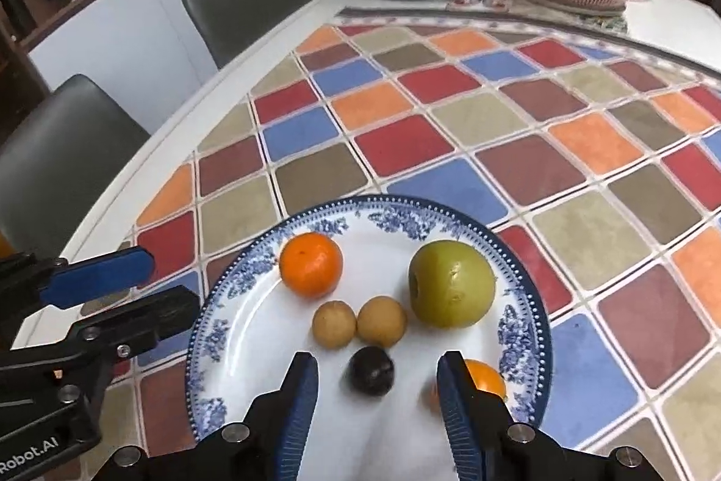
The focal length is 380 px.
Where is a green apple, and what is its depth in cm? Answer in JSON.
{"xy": [451, 284], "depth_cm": 18.0}
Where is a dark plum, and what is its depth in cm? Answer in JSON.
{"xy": [370, 370], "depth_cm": 18.4}
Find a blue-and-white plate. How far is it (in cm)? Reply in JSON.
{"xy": [225, 329], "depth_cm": 23.0}
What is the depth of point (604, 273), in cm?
21.1
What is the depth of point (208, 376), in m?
0.21
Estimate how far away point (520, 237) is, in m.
0.24
